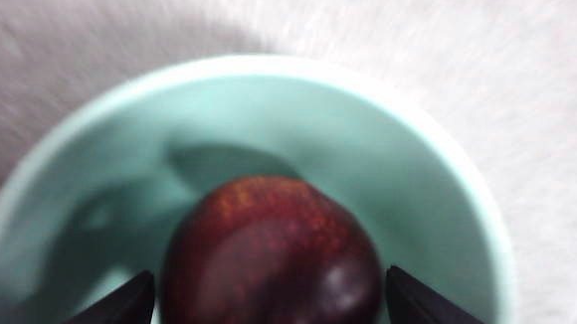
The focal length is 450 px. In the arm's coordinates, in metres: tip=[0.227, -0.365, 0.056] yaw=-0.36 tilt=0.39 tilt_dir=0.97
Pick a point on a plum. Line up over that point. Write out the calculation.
Plum: pixel (270, 293)
Going straight down, the gripper lands at: (275, 281)
Gap right in the image ≈ -0.004 m
Gap up in the image ≈ 0.003 m
Image right, in the arm's axes = (cos(yaw), sin(yaw)) = (cos(-0.36), sin(-0.36)) = (0.936, -0.352)
Image up, in the arm's axes = (-sin(yaw), cos(yaw)) = (0.352, 0.936)
Move = gap right · image right + gap up · image up = -0.004 · (0.936, -0.352) + 0.003 · (0.352, 0.936) = (-0.003, 0.004) m
New position = tip + move = (0.227, -0.365) + (-0.003, 0.004) = (0.224, -0.361) m
Distance to move = √((-0.003)² + 0.004²) = 0.005 m
Lined up before moving (within 0.02 m)? 0.005 < 0.02, so yes
